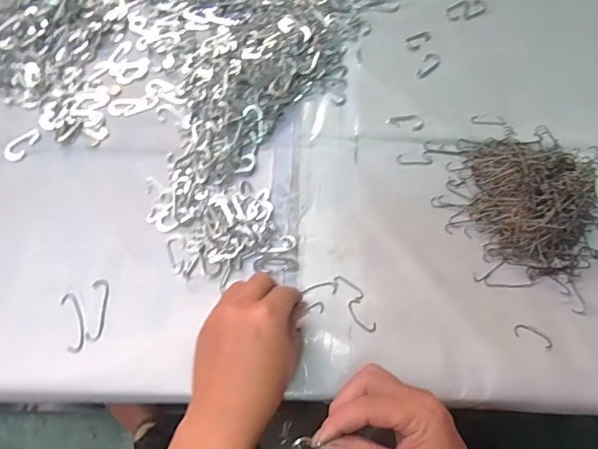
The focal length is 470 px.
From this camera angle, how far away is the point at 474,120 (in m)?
0.501

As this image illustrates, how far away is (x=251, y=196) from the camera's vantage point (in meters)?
0.461

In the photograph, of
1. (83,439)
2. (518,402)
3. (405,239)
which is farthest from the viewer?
(83,439)

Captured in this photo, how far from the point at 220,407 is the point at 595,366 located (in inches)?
13.25

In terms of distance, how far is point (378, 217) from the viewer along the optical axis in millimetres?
456

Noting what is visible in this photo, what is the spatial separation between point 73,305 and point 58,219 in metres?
0.088

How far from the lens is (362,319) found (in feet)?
1.352

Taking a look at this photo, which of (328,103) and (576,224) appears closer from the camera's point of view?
(576,224)

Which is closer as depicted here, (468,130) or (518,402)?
(518,402)

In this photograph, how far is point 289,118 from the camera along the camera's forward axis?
50.4 cm

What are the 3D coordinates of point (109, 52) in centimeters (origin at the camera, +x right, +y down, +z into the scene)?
(-20.8, -18.9, 54.4)

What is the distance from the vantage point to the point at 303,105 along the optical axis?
0.513 meters

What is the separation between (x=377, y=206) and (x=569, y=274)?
0.626 feet

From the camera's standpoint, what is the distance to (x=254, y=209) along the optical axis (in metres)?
0.451

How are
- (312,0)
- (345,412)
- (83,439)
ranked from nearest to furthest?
1. (345,412)
2. (312,0)
3. (83,439)

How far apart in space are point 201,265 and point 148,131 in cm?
16.2

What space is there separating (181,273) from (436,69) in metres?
0.359

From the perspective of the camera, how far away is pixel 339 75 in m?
0.524

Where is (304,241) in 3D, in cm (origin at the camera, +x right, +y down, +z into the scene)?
(0.7, 1.7, 44.3)

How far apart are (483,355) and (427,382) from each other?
5.5 cm

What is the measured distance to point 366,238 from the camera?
0.447 meters

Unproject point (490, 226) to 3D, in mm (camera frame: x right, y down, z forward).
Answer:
(186, 2, 441)

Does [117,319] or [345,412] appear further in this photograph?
[117,319]
